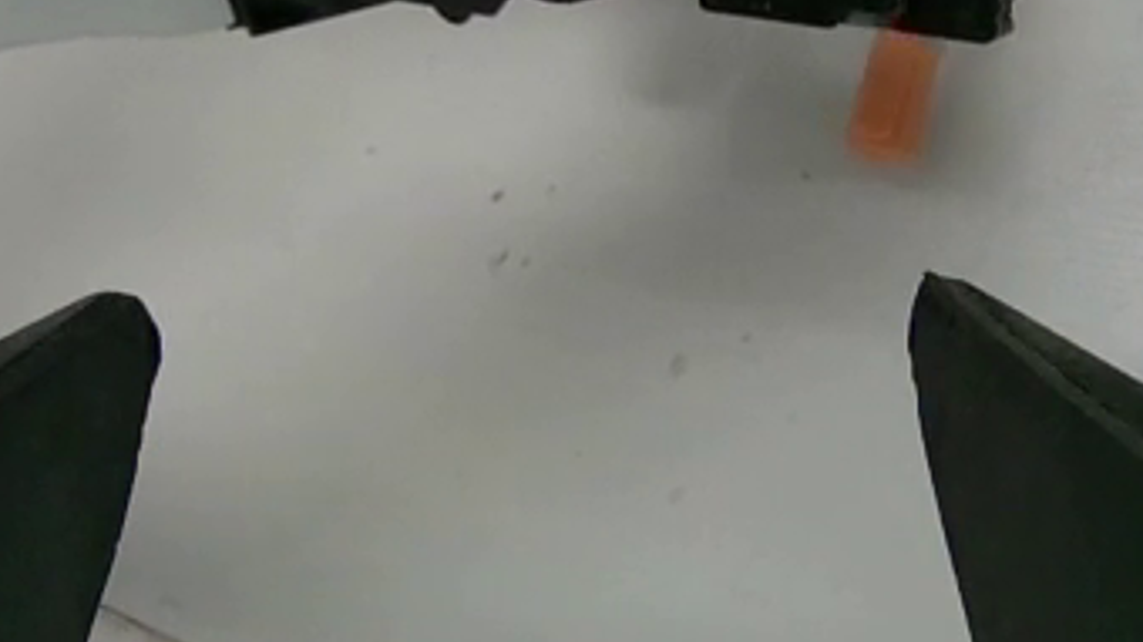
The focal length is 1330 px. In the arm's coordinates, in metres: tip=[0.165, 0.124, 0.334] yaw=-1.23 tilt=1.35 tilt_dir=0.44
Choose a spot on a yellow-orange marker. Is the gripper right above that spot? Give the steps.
Yellow-orange marker: pixel (892, 102)
Where the gripper would land: (999, 613)
Error right in the image ~ -0.009 m
Error up in the image ~ 0.170 m
Image right, in the arm's axes = (cos(yaw), sin(yaw)) = (cos(-1.23), sin(-1.23)) = (0.334, -0.942)
Image up, in the arm's axes = (-sin(yaw), cos(yaw)) = (0.942, 0.334)
Move = error right * image right + error up * image up = -0.009 * (0.334, -0.942) + 0.170 * (0.942, 0.334) = (0.157, 0.065) m
Goal = tip + move = (0.165, 0.124) + (0.157, 0.065) = (0.322, 0.189) m
Distance to move = sqrt(0.157**2 + 0.065**2) = 0.170 m
Lined up (within 0.02 m)? 0.170 >= 0.02, so no
